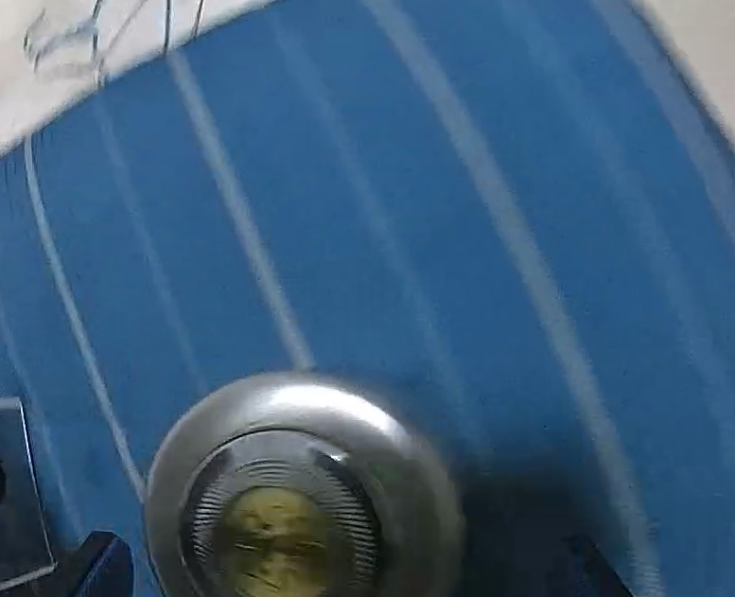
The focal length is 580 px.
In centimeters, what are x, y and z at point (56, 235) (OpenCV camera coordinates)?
(-10.5, -2.5, 17.9)

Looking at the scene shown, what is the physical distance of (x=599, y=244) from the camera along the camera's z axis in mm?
148

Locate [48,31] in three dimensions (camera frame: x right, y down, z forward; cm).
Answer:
(-36.2, -32.8, 56.0)

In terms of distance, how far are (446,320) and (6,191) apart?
0.540ft

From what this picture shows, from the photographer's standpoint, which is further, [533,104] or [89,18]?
[89,18]

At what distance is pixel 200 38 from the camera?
175mm

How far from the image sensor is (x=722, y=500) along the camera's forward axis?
13.4 cm

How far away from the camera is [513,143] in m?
0.154

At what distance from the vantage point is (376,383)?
0.155 meters

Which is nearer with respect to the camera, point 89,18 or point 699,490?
point 699,490

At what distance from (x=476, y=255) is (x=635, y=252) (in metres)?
0.044

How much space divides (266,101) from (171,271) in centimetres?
5.9

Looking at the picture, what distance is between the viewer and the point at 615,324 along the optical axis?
0.145 metres

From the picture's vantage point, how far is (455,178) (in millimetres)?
156

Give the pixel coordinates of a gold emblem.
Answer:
(300, 525)

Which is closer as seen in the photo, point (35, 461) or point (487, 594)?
point (487, 594)

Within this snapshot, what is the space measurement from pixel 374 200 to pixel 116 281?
0.275 feet

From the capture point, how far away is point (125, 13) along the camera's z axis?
1.767ft
